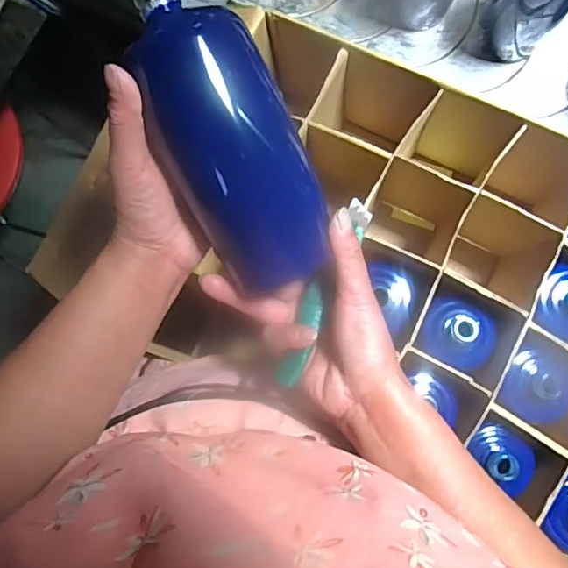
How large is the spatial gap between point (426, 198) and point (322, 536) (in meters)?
0.533

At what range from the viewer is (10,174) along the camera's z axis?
95.7 centimetres

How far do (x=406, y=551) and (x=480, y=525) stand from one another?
0.129 meters

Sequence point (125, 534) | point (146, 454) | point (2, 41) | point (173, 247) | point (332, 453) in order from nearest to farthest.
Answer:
1. point (125, 534)
2. point (146, 454)
3. point (332, 453)
4. point (173, 247)
5. point (2, 41)

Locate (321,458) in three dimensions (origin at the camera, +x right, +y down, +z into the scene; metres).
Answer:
(0.021, 0.097, 0.298)

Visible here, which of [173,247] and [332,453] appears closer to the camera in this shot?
[332,453]

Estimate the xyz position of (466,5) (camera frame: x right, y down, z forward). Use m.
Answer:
(0.215, -0.326, 0.622)

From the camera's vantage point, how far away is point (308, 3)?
640mm

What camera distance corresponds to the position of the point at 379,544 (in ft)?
0.742

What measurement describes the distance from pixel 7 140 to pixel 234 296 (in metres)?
0.772

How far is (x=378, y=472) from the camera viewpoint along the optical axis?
0.930 feet

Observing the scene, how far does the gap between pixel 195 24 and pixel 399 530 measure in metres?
0.291

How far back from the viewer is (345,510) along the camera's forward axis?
247mm

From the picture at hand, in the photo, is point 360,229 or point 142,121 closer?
point 142,121

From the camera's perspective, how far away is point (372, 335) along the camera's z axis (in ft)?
1.114

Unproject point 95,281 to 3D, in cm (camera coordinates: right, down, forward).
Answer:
(-11.8, -0.1, 34.5)

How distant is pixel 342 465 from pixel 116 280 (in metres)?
0.179

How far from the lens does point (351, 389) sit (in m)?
0.343

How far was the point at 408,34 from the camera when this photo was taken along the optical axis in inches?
24.86

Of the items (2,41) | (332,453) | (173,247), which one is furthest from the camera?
(2,41)

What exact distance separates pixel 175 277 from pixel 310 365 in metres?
0.109

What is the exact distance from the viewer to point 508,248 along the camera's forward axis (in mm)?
671
